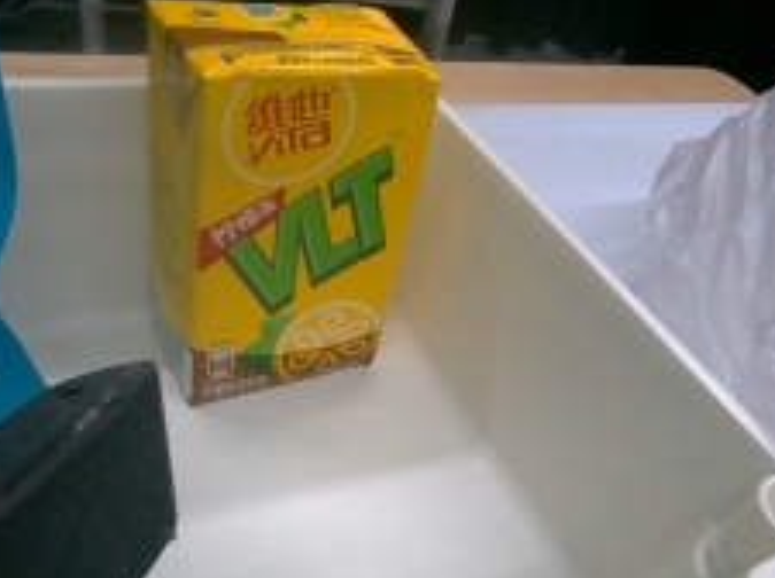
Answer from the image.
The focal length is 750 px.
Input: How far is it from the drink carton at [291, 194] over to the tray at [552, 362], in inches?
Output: I get 3.3 in.
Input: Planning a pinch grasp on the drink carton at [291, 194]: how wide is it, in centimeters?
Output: Around 7.1 cm, I'd say.
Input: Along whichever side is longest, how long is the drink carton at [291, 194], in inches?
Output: Estimated 4.3 in.
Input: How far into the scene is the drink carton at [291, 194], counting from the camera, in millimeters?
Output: 193 mm.
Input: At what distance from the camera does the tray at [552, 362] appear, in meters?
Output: Somewhere near 0.211 m.
